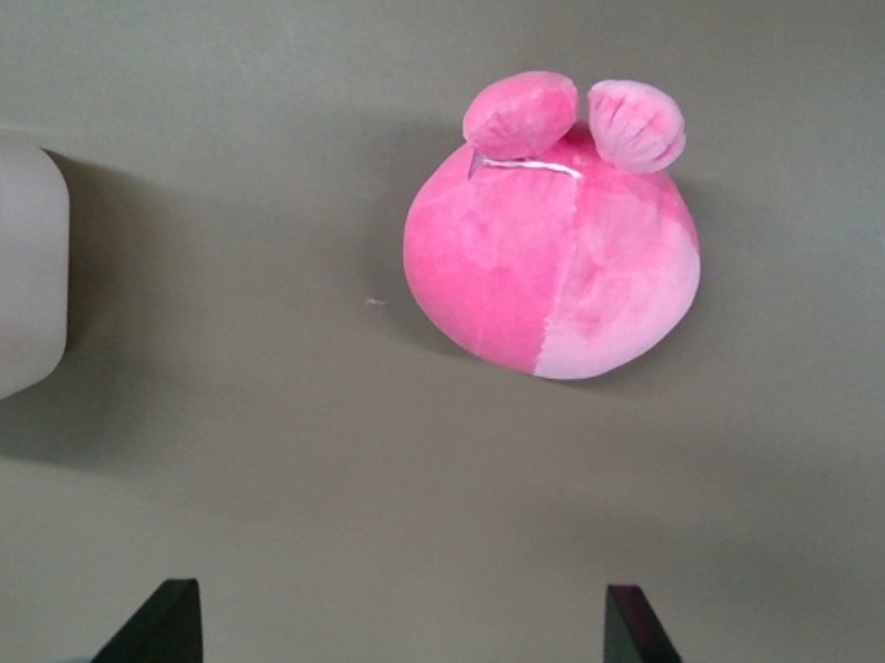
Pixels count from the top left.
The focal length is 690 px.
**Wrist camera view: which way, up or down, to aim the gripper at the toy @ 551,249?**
up

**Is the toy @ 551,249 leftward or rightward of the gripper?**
right

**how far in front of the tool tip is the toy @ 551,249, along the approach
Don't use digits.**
twenty-three centimetres

